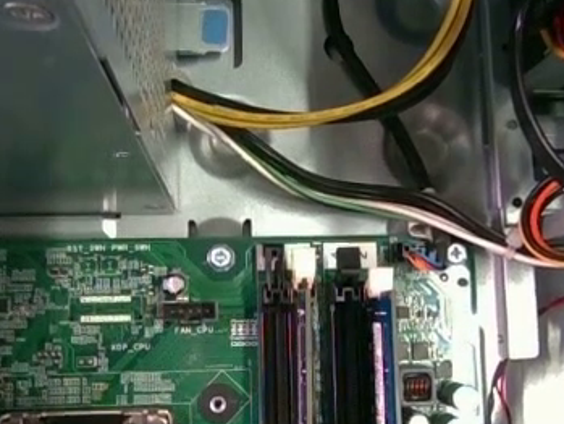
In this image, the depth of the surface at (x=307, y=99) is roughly 21.5 cm.
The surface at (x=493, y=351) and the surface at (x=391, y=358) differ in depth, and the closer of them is the surface at (x=391, y=358).
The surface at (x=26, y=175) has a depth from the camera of 14.6 cm.
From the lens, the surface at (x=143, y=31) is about 12.3 cm away.
